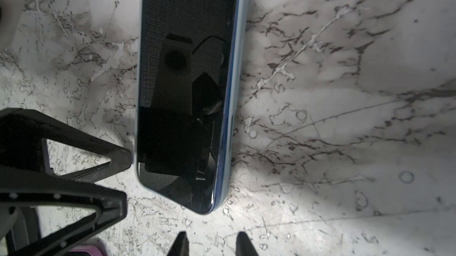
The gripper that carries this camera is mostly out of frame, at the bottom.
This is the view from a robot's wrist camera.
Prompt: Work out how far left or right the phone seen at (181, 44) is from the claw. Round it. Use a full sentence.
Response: I need to move sideways to line up with the phone seen at (181, 44), and the move is 2 cm to the left.

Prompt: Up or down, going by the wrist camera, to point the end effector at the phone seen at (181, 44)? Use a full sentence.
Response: To point straight at the phone seen at (181, 44), the robot's hand shifts in its camera picture up.

